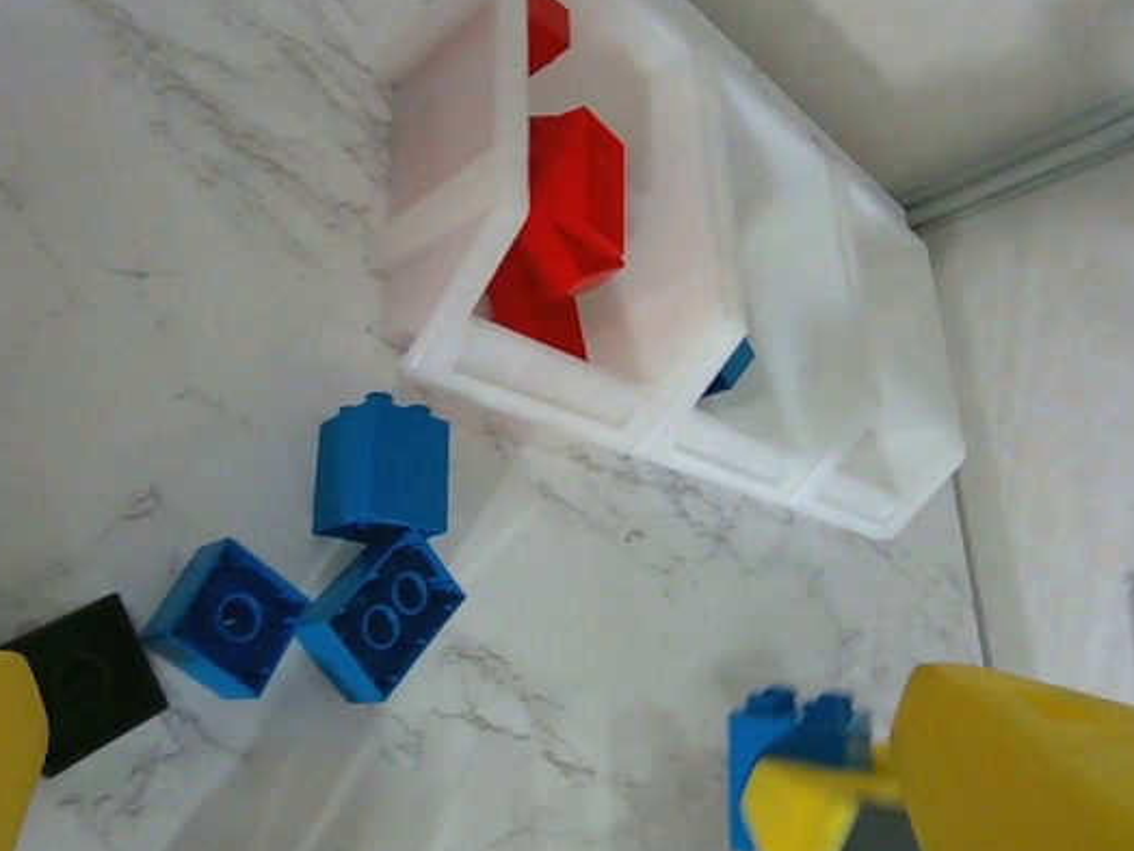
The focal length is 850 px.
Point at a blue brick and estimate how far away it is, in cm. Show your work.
Location: (390, 603)
Edge pixels: (326, 675), (437, 557)
Apparent size = √((437 − 326)² + (675 − 557)²) = 162 px
True size ≈ 5.1 cm
Depth = focal length × true size / apparent size = 850 × 5.1 / 162 = 26.8 cm
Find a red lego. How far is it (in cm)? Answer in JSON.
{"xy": [550, 20], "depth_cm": 32.3}
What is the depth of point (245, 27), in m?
0.31
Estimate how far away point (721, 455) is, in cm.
38.1
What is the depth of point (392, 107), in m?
0.35
